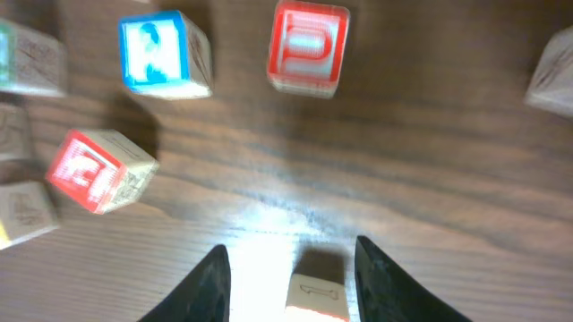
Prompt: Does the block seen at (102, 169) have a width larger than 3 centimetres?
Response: Yes

